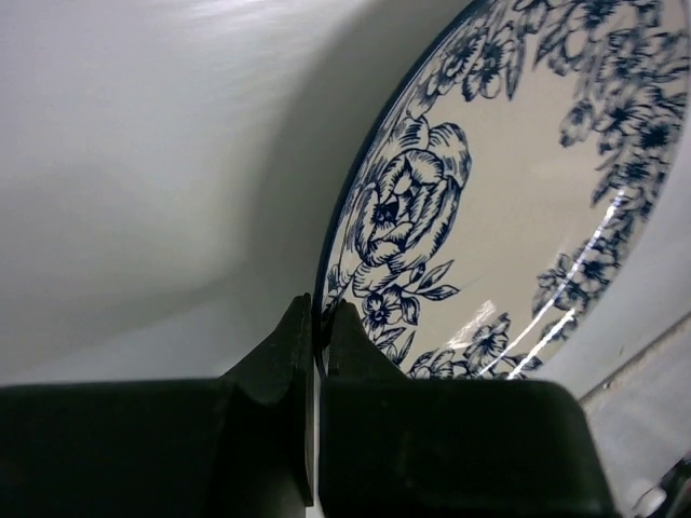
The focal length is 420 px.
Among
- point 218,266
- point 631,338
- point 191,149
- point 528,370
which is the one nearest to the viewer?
point 191,149

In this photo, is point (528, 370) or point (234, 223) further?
point (528, 370)

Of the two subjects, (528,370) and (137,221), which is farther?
(528,370)

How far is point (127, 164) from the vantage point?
12.0 centimetres

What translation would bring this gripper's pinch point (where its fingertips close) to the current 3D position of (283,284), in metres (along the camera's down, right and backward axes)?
(-0.009, -0.019, -0.016)

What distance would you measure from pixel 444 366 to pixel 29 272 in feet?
0.52

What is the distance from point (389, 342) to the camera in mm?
169

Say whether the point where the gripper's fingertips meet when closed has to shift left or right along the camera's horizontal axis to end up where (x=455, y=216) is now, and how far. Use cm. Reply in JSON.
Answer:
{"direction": "right", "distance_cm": 4.8}

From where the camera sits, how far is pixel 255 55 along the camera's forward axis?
124 millimetres

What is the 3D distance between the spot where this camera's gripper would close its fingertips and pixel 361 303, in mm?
12

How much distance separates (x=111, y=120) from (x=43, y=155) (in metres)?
0.02

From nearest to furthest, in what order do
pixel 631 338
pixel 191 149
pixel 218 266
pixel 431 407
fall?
pixel 431 407 < pixel 191 149 < pixel 218 266 < pixel 631 338

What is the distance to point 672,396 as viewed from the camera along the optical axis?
524 mm

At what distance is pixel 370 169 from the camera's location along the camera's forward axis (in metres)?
0.13

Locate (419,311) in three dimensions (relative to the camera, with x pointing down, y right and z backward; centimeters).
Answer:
(2.1, 2.9, -17.3)

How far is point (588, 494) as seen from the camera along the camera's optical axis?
2.8cm

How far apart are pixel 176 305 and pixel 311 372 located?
7.1 centimetres

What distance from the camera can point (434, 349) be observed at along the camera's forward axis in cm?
18.6

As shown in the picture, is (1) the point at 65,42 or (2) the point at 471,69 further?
(2) the point at 471,69

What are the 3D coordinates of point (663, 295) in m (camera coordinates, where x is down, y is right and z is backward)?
(0.031, 0.277, -0.369)

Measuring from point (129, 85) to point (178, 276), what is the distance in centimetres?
6.1

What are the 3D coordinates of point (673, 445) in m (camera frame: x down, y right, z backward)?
(0.273, 0.476, -0.617)

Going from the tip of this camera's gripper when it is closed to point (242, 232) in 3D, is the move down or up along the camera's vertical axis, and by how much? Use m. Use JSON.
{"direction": "up", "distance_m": 0.028}

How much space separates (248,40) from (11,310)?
0.10 m

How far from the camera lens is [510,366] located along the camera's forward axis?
0.717 feet

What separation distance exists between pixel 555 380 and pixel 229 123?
0.32 m

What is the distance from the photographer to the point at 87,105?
0.11 meters
